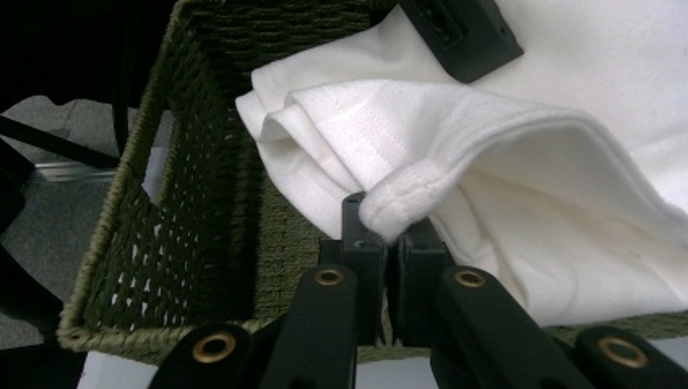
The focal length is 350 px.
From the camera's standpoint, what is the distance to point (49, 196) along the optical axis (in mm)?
1166

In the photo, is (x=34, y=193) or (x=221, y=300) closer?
(x=221, y=300)

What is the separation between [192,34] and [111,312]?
220 mm

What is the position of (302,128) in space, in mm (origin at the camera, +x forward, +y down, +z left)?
(101, -19, 12)

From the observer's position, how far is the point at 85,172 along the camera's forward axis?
1.175 metres

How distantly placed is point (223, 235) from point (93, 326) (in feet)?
0.459

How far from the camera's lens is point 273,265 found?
0.904 feet

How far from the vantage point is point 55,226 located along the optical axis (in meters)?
1.108

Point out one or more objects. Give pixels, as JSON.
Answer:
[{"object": "cloth", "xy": [487, 162]}]

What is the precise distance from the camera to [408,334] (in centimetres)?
7.5

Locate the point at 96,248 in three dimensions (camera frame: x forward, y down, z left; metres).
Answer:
(0.160, 0.025, 0.113)

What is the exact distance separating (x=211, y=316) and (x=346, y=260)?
0.215m

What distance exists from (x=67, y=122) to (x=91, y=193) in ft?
1.112

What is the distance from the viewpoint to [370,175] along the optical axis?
9.1 cm

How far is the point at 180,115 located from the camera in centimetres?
26.3

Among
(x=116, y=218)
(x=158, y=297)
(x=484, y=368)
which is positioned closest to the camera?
(x=484, y=368)

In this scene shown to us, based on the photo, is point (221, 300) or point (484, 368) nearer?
point (484, 368)

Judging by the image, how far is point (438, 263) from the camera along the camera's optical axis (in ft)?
0.241
